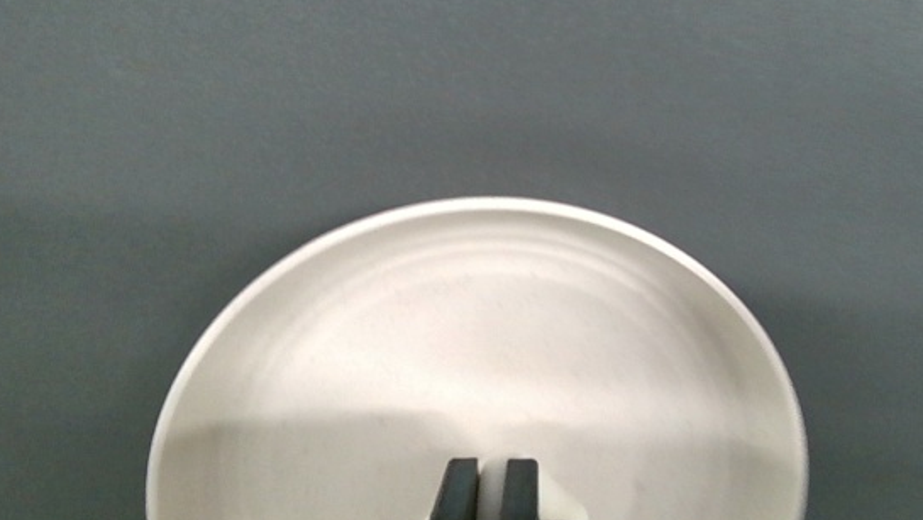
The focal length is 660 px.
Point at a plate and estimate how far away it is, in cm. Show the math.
Pixel: (490, 329)
Edge pixels: (167, 402), (793, 395)
Size in the image = √((793 − 167)² + (402 − 395)²) = 626 px
Real size ≈ 17.9 cm
Distance from the camera = focal length × real size ÷ size in the image = 660 × 17.9 ÷ 626 = 18.9 cm
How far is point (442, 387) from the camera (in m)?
0.20
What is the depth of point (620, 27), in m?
0.19
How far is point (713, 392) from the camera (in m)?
0.21
